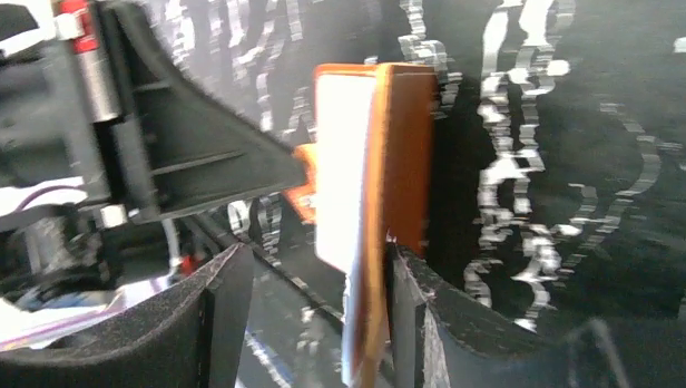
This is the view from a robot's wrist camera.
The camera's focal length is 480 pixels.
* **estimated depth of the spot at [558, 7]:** 148 mm.
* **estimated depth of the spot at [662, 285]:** 136 mm.
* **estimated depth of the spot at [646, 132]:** 133 mm.
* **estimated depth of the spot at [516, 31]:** 161 mm.
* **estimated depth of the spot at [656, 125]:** 131 mm.
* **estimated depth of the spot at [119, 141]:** 216 mm.
